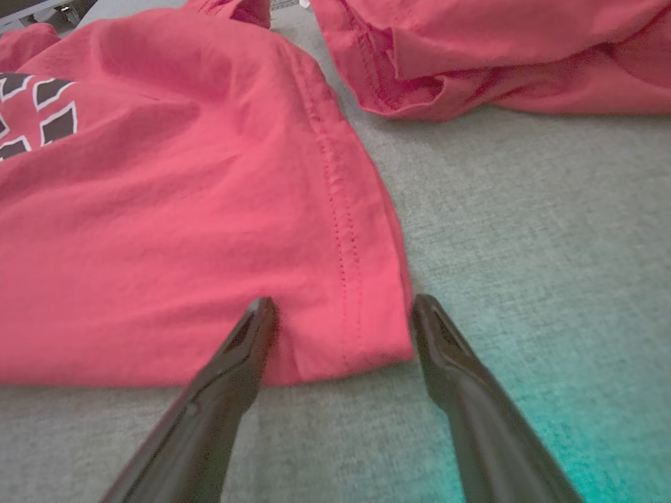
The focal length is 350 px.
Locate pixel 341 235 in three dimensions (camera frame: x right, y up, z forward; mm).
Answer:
(2, 5, 113)

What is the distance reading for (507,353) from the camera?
8.8 centimetres

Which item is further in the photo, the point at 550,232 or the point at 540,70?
the point at 540,70

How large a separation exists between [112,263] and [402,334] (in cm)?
10.5

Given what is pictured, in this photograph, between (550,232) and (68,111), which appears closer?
(550,232)

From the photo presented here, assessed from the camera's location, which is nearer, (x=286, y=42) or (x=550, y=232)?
(x=550, y=232)

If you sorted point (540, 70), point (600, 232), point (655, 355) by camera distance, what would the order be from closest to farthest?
point (655, 355) → point (600, 232) → point (540, 70)

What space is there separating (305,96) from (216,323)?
99 millimetres

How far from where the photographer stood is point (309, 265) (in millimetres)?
111

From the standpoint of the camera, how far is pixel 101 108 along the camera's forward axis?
0.547 feet

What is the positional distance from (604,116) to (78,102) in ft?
0.766

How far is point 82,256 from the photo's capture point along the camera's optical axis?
126mm

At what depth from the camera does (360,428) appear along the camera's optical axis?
0.084 meters

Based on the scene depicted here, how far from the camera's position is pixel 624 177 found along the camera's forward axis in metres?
0.115

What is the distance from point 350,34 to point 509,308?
0.121 m

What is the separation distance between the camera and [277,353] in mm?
97

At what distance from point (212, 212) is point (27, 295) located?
72mm

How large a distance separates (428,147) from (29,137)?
0.199 metres

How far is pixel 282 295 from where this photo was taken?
0.107 m

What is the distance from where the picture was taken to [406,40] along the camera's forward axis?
4.60 inches

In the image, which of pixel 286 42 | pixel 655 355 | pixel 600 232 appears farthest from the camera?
pixel 286 42

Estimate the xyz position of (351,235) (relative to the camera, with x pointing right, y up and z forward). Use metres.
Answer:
(0.005, 0.005, 0.112)

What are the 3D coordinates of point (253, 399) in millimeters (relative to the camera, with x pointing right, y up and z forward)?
(-21, -37, 83)
